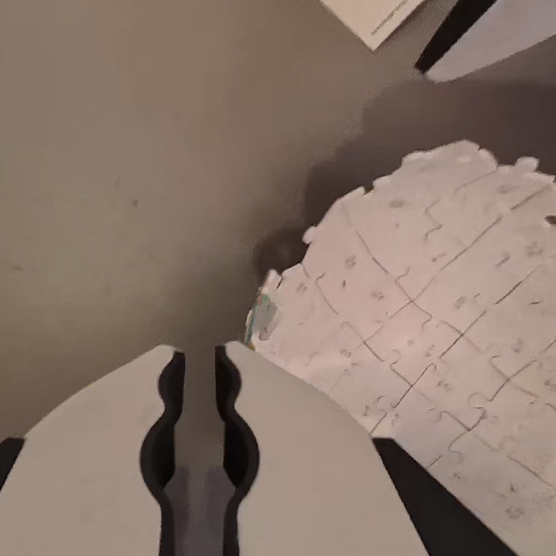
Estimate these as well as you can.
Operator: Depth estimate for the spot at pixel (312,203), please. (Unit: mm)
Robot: Roughly 255 millimetres
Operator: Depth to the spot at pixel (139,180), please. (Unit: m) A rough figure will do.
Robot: Roughly 0.24 metres
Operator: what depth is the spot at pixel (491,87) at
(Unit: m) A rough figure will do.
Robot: Roughly 0.30 metres
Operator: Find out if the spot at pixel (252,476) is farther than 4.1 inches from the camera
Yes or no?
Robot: No
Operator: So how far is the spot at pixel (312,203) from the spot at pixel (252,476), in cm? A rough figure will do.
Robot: Roughly 18 centimetres
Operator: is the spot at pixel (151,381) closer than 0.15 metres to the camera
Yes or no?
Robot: Yes
